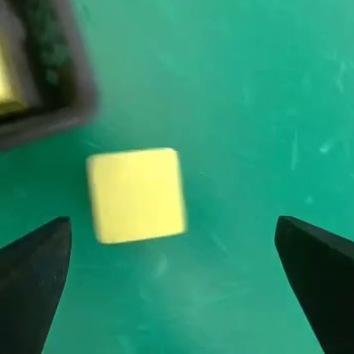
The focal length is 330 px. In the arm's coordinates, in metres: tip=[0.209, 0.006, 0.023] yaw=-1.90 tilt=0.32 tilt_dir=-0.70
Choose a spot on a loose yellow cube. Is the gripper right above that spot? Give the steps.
Loose yellow cube: at (136, 195)
Spot straight below the gripper: (175, 230)
Offset right in the picture ≈ -0.014 m
Offset up in the picture ≈ 0.013 m
Picture right, in the arm's axes = (cos(yaw), sin(yaw)) = (cos(-1.90), sin(-1.90)) = (-0.323, -0.946)
Picture up, in the arm's axes = (-sin(yaw), cos(yaw)) = (0.946, -0.323)
Move = offset right * picture right + offset up * picture up = -0.014 * (-0.323, -0.946) + 0.013 * (0.946, -0.323) = (0.017, 0.009) m
Goal = tip + move = (0.209, 0.006) + (0.017, 0.009) = (0.226, 0.015) m
Distance to move = sqrt(0.017^2 + 0.009^2) = 0.019 m
Lined up (within 0.02 m)? 0.019 < 0.02, so yes
